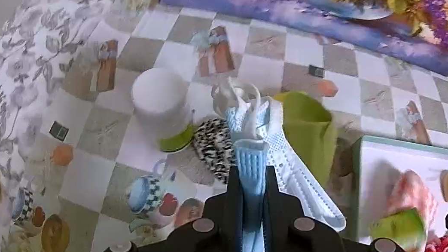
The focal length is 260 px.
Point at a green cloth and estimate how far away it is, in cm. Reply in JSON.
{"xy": [309, 130], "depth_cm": 27.5}
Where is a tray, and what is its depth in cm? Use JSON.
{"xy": [381, 159], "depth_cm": 32.4}
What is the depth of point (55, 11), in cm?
40.7
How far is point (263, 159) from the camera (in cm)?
10.6
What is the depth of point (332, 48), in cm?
42.0
